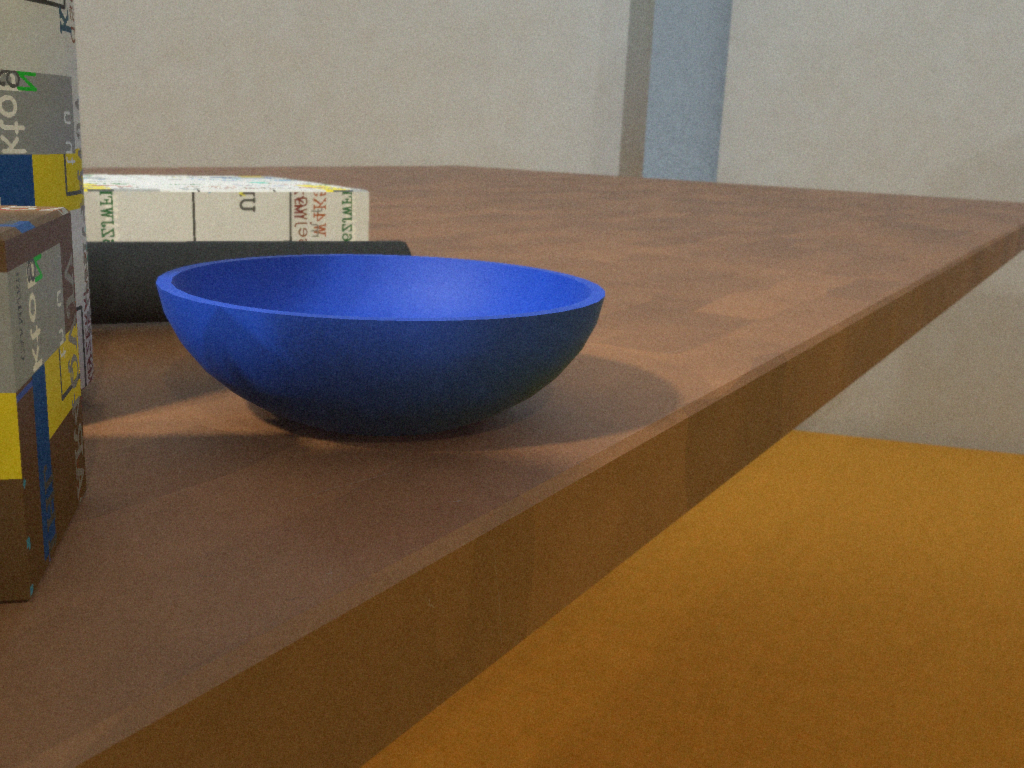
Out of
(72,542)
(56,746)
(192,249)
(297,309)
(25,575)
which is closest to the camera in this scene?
(56,746)

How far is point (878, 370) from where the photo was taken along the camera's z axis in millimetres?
2603

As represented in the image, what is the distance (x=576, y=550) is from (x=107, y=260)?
178mm

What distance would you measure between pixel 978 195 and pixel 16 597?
2.651 m

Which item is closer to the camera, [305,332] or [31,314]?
[31,314]

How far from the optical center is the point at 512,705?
1.334m

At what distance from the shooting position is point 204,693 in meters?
0.119

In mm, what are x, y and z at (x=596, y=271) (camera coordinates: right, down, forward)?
(41, -54, 492)

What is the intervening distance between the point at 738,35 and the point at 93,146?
1.863m

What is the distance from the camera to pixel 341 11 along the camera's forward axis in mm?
2741

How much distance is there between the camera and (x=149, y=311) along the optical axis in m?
0.308

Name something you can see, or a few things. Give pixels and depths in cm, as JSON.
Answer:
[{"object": "bowl", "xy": [380, 353], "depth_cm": 18.4}]

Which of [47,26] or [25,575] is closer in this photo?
[25,575]

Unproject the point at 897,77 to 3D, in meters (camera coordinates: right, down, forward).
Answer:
(0.920, -0.731, 2.443)

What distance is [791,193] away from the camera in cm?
139.2

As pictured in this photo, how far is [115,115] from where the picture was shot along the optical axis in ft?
9.757

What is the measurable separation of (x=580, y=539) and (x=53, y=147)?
129 mm

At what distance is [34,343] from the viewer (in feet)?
0.451
